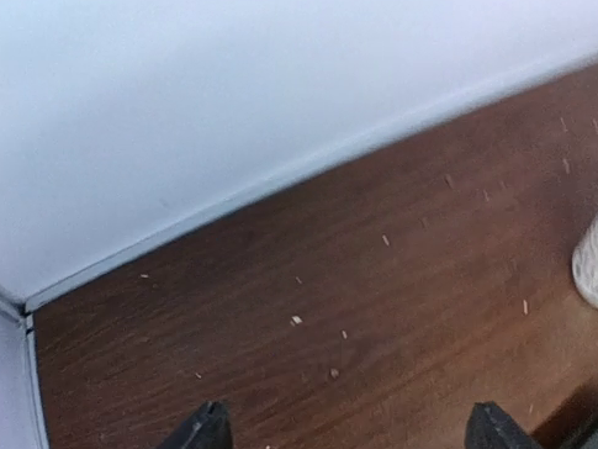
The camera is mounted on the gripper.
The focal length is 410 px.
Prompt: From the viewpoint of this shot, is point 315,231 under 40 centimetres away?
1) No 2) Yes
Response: 1

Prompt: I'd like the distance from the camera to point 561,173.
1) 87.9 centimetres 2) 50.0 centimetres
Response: 2

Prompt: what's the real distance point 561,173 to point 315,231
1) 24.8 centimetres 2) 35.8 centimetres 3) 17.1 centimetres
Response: 2

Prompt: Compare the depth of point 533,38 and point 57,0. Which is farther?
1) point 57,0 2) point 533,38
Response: 2

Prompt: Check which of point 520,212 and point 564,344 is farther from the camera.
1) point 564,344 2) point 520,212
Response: 2

